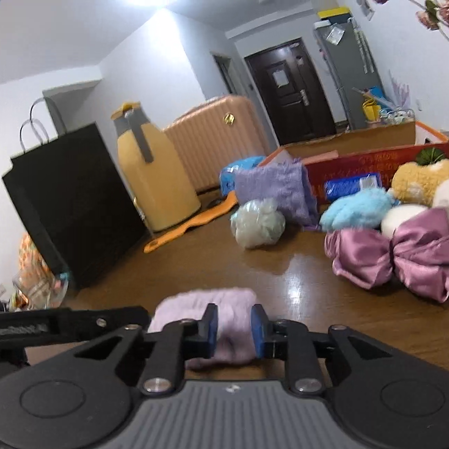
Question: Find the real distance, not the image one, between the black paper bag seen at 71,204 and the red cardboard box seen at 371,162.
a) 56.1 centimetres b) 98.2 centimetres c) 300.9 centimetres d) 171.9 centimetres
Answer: a

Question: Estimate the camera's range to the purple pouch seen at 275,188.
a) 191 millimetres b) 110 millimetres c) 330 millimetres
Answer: c

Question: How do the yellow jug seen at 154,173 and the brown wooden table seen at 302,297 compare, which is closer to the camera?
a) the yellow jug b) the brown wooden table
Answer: b

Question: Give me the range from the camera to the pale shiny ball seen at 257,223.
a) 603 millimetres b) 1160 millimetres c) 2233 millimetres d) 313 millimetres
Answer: d

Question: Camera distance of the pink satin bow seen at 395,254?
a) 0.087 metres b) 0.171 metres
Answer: b

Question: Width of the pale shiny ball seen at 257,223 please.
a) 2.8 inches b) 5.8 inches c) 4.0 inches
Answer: a

